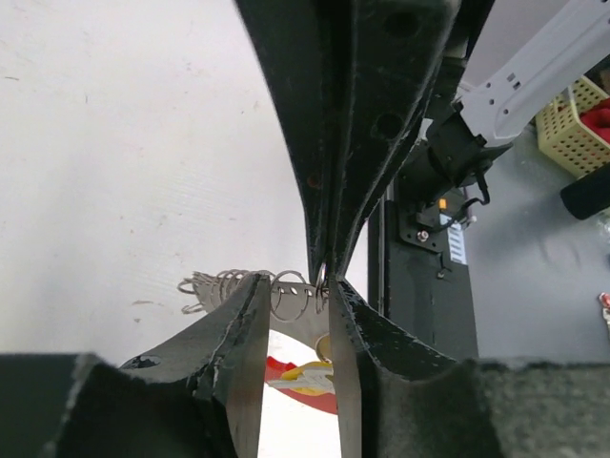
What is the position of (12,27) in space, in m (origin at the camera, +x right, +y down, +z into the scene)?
(-0.313, -0.216, 0.437)

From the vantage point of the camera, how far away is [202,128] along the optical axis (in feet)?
1.588

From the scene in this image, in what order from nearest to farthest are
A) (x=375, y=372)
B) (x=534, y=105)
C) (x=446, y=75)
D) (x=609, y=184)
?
(x=375, y=372) → (x=446, y=75) → (x=534, y=105) → (x=609, y=184)

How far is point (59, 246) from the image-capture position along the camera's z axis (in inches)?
14.11

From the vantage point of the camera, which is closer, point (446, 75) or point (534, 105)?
point (446, 75)

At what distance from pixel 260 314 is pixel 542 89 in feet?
1.305

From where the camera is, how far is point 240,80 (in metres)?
0.546

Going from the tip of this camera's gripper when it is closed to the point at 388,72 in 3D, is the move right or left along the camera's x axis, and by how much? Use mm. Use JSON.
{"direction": "right", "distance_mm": 24}

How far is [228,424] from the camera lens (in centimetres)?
6.9

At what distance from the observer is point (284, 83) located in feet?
0.400

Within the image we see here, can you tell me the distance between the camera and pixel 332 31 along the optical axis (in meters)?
0.107

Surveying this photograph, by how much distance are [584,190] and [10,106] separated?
861mm

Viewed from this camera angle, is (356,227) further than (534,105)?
No

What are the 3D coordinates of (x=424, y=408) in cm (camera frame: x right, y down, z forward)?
(1.3, 1.9, 4.3)

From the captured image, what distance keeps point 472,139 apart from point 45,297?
45.0cm

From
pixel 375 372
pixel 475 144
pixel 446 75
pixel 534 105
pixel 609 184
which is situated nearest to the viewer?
pixel 375 372

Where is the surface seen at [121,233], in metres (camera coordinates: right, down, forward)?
(-0.172, 0.004, 0.387)

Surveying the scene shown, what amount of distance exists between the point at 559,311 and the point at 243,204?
0.506m

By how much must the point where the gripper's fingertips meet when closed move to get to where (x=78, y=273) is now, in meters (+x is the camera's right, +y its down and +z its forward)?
(-0.194, 0.019, 0.206)

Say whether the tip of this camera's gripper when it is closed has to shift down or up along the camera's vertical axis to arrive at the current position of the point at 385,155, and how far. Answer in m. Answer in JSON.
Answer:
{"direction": "up", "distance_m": 0.043}

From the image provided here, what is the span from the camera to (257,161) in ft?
1.627

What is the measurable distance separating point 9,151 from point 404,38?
40.7 cm

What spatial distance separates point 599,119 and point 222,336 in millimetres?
971

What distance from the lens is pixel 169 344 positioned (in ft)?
0.277

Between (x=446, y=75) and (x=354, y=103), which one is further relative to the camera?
(x=446, y=75)

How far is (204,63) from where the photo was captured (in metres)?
0.532

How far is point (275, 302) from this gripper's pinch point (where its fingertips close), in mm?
41
